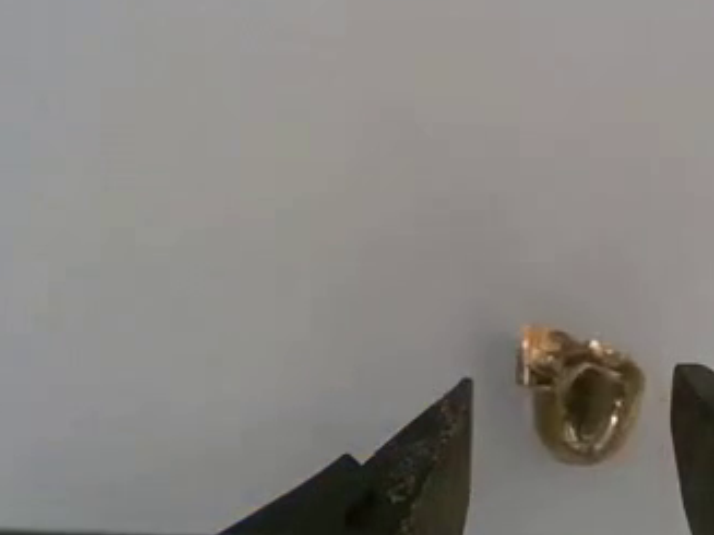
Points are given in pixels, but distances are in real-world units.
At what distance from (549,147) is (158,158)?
71mm

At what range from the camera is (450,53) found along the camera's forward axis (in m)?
0.135

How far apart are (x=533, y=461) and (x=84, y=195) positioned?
91 mm

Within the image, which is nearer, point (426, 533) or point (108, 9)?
point (426, 533)

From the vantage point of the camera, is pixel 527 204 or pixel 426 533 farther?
pixel 527 204

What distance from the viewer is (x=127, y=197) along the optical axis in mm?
130

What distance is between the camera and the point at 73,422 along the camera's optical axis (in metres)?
0.125

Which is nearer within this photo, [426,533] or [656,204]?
[426,533]

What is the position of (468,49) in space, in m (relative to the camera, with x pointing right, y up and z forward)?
(0.022, 0.042, 0.135)

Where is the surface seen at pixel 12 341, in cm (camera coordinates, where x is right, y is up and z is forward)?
(-5.5, -1.2, 12.7)

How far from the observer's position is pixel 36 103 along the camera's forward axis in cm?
13.2

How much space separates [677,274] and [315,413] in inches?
2.88

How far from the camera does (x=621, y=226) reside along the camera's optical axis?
0.428ft

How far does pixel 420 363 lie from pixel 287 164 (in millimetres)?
43

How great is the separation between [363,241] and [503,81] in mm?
41

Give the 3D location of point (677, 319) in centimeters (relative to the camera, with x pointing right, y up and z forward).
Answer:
(6.2, -1.0, 12.8)

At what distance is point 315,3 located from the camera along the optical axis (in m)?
0.135

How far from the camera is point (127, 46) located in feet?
0.439

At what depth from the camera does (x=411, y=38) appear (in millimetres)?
135

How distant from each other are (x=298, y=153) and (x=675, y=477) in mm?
92

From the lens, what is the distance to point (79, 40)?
13.4 cm
